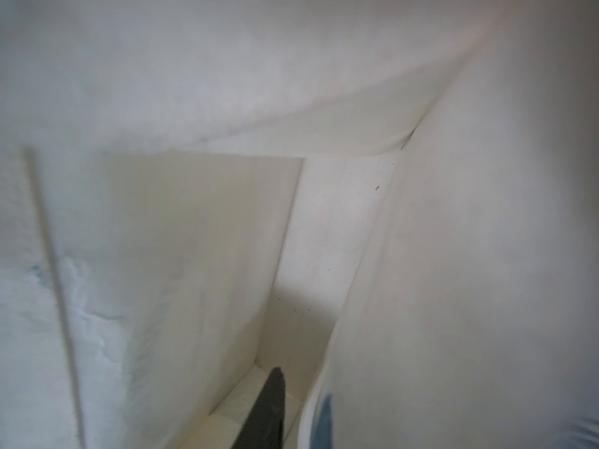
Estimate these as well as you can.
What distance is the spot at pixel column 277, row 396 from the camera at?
0.078m
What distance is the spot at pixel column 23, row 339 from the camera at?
0.097m
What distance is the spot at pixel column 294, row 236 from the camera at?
0.295m
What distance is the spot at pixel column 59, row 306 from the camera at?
0.096m
